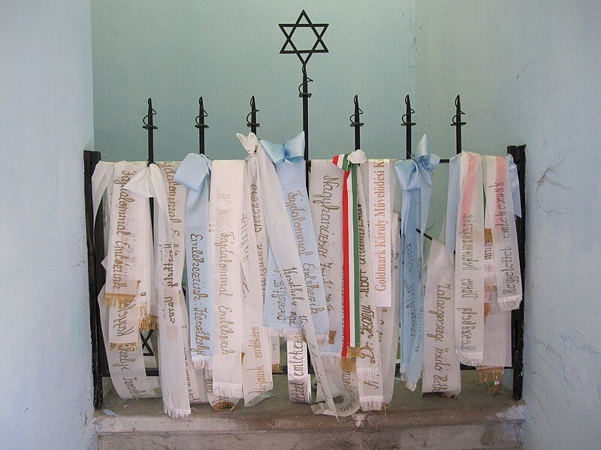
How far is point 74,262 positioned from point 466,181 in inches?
58.0

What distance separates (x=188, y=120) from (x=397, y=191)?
71.5 inches

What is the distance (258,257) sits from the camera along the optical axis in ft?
7.46

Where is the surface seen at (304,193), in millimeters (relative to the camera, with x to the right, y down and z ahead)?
(15, -117, 2238)

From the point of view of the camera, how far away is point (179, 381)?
227cm

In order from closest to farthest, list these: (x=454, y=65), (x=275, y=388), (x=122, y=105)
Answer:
(x=275, y=388), (x=454, y=65), (x=122, y=105)

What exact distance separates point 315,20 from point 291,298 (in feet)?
7.11

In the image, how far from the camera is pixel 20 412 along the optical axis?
1744mm

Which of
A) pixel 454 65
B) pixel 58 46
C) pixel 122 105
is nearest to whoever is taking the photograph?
pixel 58 46

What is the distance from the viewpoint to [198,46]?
3.67 meters

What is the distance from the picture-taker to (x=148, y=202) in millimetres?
2258

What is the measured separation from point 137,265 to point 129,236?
0.37 feet

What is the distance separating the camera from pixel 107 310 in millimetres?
2305

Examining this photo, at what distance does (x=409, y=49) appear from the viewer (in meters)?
3.81

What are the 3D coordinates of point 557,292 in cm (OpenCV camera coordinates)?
(88, 23, 205)

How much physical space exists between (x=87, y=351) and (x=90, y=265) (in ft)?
1.08

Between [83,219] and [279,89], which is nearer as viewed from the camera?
[83,219]

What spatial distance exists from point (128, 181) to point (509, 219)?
1440mm

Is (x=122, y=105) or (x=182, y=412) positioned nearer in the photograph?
(x=182, y=412)

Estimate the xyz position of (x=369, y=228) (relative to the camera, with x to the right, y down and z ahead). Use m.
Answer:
(0.26, 0.01, 2.27)

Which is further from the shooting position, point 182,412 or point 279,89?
point 279,89

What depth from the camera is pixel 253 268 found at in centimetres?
227

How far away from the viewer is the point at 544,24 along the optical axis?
82.5 inches
